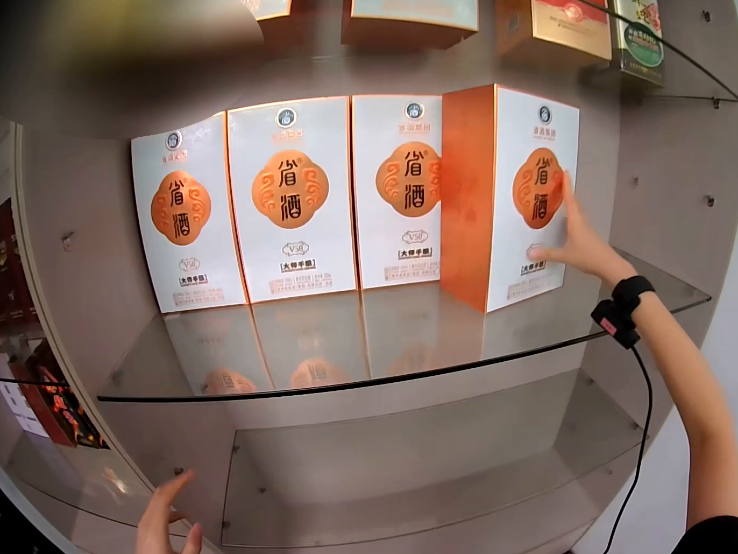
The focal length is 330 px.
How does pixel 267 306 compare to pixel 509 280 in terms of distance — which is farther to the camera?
pixel 267 306

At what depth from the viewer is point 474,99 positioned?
1.112 ft

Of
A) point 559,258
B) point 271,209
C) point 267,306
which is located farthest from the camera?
point 267,306

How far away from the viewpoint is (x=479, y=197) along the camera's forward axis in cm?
37.3

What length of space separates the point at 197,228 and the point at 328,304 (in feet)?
0.79

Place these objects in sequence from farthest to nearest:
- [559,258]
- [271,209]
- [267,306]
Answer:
[267,306] → [271,209] → [559,258]

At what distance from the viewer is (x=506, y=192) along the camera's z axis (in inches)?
14.14

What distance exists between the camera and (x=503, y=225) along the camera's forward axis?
1.217 ft

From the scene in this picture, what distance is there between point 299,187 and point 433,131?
202 mm

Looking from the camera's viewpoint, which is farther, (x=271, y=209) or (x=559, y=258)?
(x=271, y=209)

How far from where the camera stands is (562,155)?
1.224 ft

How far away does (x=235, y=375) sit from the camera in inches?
21.49

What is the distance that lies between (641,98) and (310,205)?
751mm

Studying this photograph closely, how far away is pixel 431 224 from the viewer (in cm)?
48.1

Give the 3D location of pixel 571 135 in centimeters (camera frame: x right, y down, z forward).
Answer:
(27.4, -20.5, 37.0)

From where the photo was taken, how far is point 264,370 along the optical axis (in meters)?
0.55

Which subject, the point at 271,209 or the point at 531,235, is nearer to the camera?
the point at 531,235

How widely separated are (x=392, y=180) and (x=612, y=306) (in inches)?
13.26

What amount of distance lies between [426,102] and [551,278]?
32.3cm

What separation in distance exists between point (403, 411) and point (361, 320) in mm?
366

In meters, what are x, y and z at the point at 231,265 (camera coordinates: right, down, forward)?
(-0.210, -0.018, 0.471)

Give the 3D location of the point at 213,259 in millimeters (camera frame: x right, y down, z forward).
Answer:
(-239, -27, 464)

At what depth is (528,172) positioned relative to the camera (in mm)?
358
